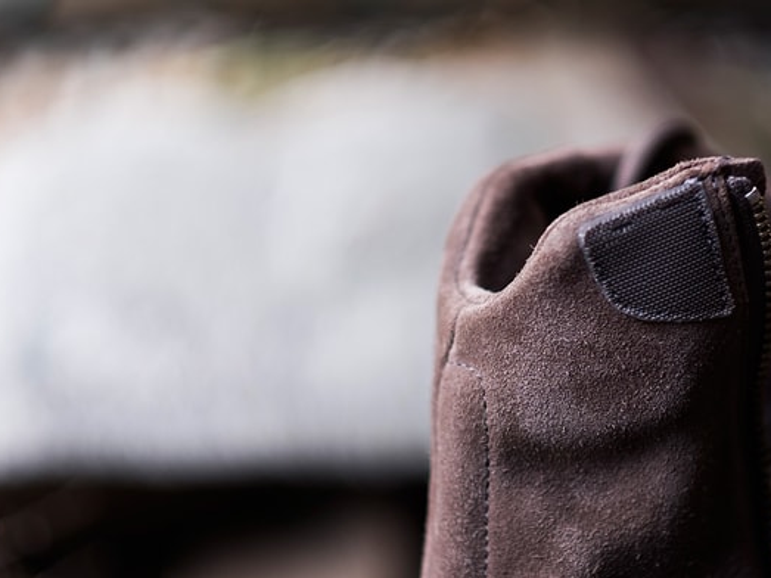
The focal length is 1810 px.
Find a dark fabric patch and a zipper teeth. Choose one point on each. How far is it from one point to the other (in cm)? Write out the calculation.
Dark fabric patch: pixel (661, 258), depth ≈ 33.2 cm
Zipper teeth: pixel (764, 375), depth ≈ 35.1 cm
Difference across the image ≈ 3.0 cm
Depth difference = 35.1 - 33.2 = 1.9 cm
Straight-line distance = √(difference across the image² + depth difference²) = √(3.0² + 1.9²) = 3.6 cm
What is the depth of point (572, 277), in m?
0.34
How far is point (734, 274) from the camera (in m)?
0.33
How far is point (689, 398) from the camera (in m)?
0.34
